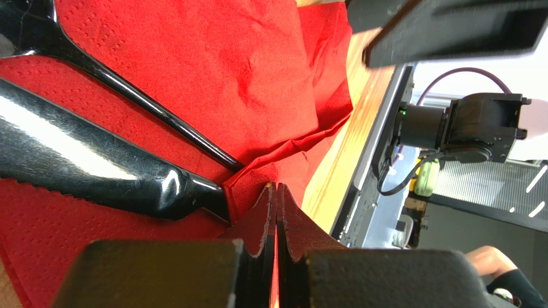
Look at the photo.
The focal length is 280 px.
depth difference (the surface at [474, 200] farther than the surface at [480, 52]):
381.3 cm
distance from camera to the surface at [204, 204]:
11.2 cm
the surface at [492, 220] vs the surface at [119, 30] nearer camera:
the surface at [119, 30]
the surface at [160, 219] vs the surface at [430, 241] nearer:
the surface at [160, 219]
